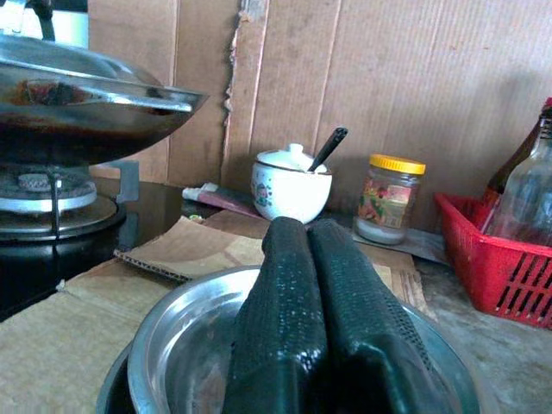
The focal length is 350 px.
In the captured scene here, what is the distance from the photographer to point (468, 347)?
0.902ft

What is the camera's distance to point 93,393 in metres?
0.175

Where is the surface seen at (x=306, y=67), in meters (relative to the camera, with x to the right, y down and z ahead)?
(0.047, -0.212, 0.544)

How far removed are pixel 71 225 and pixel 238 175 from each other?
299 mm

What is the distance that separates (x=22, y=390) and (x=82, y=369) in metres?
0.026

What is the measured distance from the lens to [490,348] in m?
0.278

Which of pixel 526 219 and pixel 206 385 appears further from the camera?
pixel 526 219

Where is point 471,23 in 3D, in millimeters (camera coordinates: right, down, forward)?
(264, -243, 469)

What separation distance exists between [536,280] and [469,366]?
201 millimetres

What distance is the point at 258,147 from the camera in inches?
23.27

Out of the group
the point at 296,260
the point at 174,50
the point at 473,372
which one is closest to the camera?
the point at 296,260

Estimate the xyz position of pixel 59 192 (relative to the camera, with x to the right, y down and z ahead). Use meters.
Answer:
(-0.233, -0.011, 0.374)

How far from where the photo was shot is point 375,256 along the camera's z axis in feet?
1.392

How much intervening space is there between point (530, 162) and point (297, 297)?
36.6 cm

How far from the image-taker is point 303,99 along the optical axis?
554 millimetres

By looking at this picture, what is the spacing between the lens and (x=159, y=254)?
0.324m

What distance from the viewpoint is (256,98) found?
22.64 inches

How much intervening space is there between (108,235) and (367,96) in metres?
0.405

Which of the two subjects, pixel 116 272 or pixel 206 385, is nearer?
pixel 206 385

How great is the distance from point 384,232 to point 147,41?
1.647ft

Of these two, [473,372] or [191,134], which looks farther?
[191,134]

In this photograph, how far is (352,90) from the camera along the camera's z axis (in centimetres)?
53.1

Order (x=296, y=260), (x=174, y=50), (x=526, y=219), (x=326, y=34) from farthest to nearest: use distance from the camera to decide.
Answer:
(x=174, y=50), (x=326, y=34), (x=526, y=219), (x=296, y=260)
